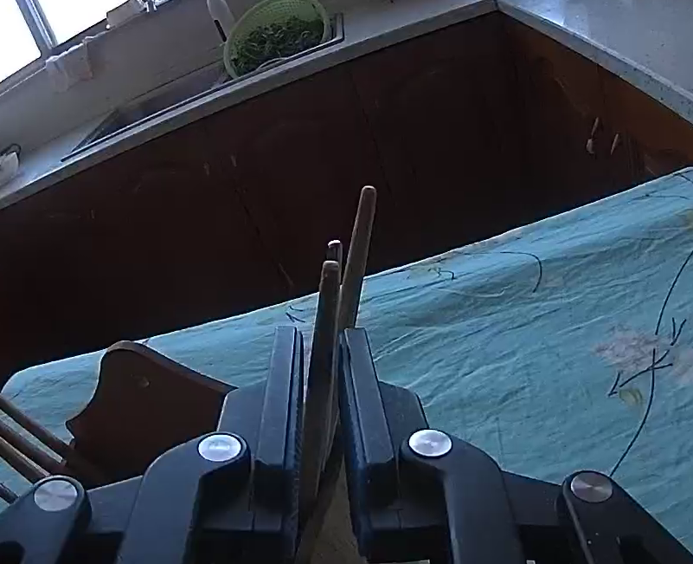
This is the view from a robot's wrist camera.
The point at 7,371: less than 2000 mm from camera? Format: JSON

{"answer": true}

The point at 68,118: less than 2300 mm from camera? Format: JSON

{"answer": true}

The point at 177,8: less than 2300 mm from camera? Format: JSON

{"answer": true}

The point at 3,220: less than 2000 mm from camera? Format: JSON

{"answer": true}

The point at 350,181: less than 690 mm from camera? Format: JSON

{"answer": false}

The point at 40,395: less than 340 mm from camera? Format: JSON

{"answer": false}

